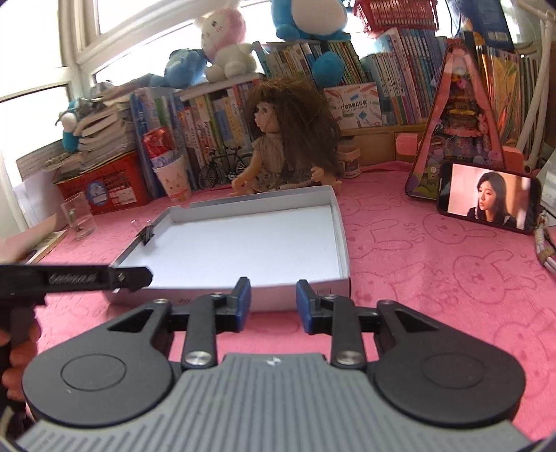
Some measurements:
Tell me: the spot at pixel column 141, row 175 or the spot at pixel column 387, row 167, which is nearer the camera?
the spot at pixel column 387, row 167
Does the camera see the spot at pixel column 139, row 186 at a greater distance than the spot at pixel column 403, row 21?
yep
Distance of the spot at pixel column 484, row 294 from the lens?
7.3 inches
The spot at pixel column 301, row 112 or the spot at pixel column 133, row 166: which one is nearer the camera?
the spot at pixel column 301, row 112
